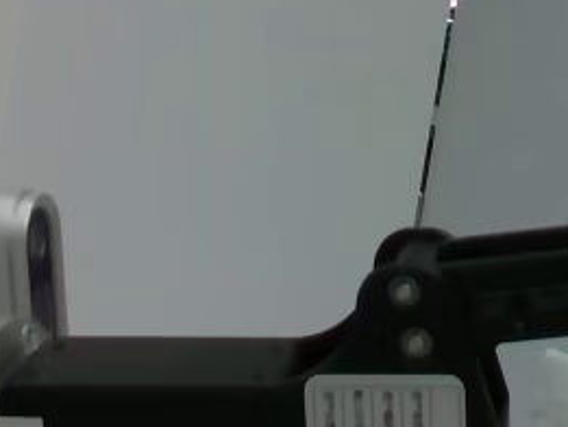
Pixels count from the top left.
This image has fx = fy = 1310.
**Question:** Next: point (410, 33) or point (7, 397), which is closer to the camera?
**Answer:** point (7, 397)

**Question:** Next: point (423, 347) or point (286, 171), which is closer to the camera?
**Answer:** point (423, 347)

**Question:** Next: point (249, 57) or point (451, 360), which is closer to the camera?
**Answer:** point (451, 360)

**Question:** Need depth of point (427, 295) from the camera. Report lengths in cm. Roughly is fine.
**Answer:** 21 centimetres

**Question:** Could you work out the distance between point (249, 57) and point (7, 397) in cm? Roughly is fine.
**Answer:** 59 centimetres

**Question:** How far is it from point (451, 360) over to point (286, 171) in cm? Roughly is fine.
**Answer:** 61 centimetres

